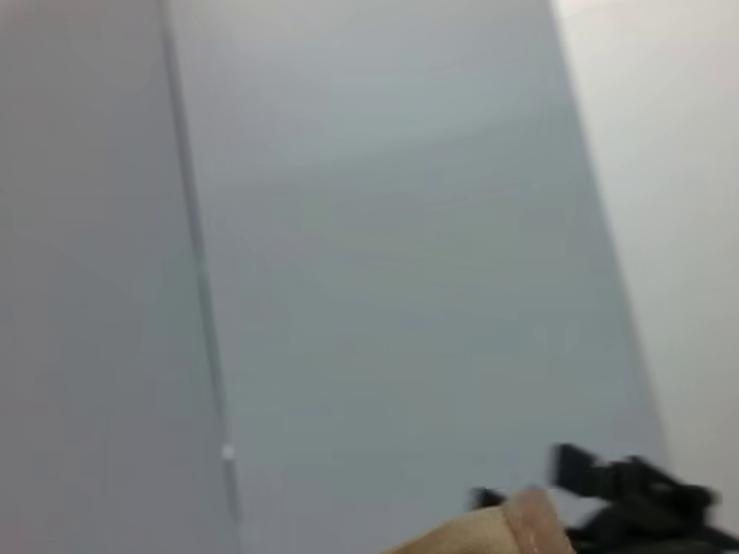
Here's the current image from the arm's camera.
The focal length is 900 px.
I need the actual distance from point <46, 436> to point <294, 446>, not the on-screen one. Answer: approx 297 mm
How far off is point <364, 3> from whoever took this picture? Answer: Around 964 mm.
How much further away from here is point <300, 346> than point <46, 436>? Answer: 272 mm more distance.
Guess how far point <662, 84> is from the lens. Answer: Point <662, 84> sits about 2698 mm away.
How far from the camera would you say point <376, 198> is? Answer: 914 mm, roughly.
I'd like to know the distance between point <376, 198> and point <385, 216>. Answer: My estimate is 21 mm.
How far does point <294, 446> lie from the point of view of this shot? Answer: Point <294, 446> sits about 872 mm away.
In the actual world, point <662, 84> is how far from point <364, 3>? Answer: Just about 1954 mm.
